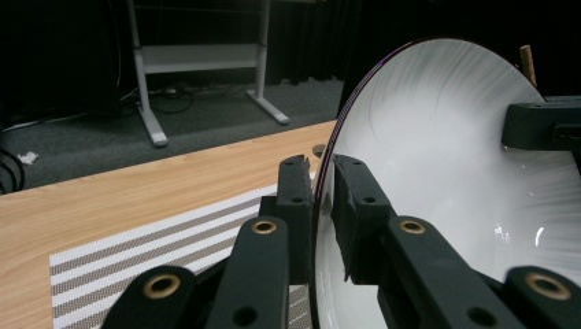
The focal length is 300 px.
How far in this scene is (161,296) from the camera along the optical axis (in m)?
0.053

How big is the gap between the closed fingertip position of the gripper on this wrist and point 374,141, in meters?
0.037

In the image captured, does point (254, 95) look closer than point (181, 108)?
No

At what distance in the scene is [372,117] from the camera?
0.414ft

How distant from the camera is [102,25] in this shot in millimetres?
1218

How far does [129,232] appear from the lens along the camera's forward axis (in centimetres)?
32.7

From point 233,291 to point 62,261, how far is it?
32.7cm

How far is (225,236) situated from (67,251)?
0.156m

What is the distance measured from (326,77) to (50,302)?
2591mm

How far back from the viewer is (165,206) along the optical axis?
364 millimetres

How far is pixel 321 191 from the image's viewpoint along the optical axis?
94mm

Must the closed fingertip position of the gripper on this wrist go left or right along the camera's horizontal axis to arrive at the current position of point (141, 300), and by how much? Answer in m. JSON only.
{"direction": "left", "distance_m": 0.036}

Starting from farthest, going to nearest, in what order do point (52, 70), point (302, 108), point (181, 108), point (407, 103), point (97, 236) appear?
point (302, 108) > point (181, 108) > point (52, 70) > point (97, 236) > point (407, 103)

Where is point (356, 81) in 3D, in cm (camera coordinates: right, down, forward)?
(33.3, -42.4, 150.7)

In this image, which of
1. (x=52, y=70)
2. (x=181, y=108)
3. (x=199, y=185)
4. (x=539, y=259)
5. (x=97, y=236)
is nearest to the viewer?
(x=539, y=259)

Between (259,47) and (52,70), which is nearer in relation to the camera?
(52,70)

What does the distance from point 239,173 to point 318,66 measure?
226.2 centimetres

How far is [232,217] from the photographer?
36.7 cm

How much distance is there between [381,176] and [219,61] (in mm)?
1843

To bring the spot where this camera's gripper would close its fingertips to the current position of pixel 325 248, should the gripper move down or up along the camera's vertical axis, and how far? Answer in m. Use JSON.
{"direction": "down", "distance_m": 0.019}

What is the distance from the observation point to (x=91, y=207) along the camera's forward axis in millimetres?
346

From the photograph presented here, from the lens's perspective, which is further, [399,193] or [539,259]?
[539,259]

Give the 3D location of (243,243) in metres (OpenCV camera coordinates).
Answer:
(-0.011, 0.017, 0.065)

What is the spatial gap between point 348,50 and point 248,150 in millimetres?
2388

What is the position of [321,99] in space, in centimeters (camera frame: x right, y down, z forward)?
(23.0, -50.5, 228.2)

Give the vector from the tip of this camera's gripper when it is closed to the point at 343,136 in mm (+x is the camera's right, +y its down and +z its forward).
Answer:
(10, -19, 1)

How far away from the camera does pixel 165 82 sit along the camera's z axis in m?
2.008
